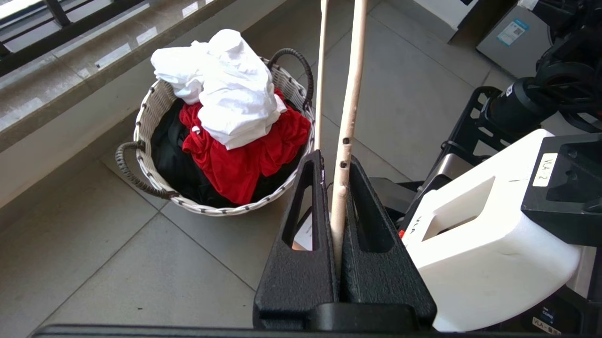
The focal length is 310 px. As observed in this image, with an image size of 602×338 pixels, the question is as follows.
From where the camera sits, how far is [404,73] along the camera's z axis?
1353 millimetres

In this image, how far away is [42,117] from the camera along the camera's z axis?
0.672m

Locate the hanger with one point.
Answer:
(348, 117)

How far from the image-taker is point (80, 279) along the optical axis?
2.611 ft

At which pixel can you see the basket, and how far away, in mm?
(146,117), 650 mm

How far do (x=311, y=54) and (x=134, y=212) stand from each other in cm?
89.7

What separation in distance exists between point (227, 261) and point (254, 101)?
20.36 inches

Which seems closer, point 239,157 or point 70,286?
point 239,157

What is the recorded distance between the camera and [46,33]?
66.2cm

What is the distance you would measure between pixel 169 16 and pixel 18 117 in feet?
1.440

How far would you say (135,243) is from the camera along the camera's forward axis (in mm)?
857

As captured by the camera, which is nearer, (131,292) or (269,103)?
(269,103)

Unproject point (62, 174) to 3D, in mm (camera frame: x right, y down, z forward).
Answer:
(-667, 8, 851)

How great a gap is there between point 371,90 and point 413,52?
34.8cm

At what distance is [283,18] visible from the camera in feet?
4.300

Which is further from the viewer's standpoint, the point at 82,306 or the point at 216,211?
the point at 82,306

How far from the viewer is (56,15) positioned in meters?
0.653

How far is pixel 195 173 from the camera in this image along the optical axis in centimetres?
65.5

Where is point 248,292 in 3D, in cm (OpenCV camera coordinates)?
(-15.0, 34.4, 86.8)
